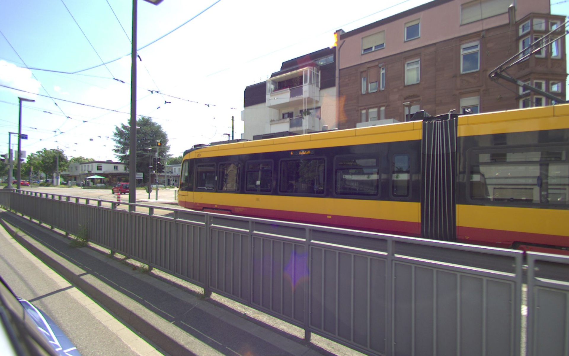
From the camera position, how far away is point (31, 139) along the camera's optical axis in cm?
1249

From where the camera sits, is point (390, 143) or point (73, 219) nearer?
point (73, 219)

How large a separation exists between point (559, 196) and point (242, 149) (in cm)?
978

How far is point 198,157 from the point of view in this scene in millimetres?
14145

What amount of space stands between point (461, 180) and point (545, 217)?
5.43ft

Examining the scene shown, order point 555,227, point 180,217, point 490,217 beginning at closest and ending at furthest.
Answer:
1. point 555,227
2. point 490,217
3. point 180,217

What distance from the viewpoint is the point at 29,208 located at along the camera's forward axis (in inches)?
387

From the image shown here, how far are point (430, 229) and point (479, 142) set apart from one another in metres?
2.32

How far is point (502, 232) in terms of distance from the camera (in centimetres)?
648

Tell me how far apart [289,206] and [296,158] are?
5.43 ft

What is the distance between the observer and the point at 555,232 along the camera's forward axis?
5.94m

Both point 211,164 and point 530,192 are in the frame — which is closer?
point 530,192

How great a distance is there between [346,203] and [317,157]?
1.81m

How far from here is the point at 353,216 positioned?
8.84 metres

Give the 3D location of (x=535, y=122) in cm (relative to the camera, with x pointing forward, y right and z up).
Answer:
(621, 538, 112)

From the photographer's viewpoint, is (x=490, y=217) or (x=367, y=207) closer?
(x=490, y=217)

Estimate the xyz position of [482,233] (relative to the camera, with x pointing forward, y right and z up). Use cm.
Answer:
(673, 461, -124)

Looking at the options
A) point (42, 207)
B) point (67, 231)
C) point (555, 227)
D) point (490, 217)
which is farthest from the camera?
point (42, 207)

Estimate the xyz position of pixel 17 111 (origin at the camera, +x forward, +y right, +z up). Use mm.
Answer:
(12237, -10870, 2613)

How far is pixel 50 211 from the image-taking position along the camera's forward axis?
314 inches

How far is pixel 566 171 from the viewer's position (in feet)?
24.8

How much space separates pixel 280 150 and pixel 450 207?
226 inches

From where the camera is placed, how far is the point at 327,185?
955 cm
